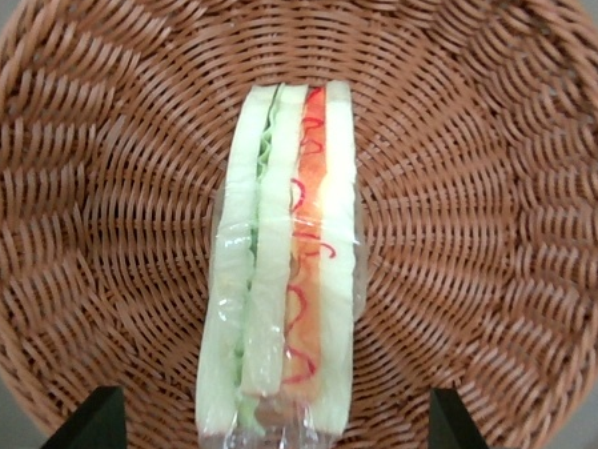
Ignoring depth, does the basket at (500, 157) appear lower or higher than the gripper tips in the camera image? Higher.
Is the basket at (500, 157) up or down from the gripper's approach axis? Up.
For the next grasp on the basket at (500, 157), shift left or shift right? Right.
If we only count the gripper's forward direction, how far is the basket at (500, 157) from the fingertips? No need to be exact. 11 centimeters.
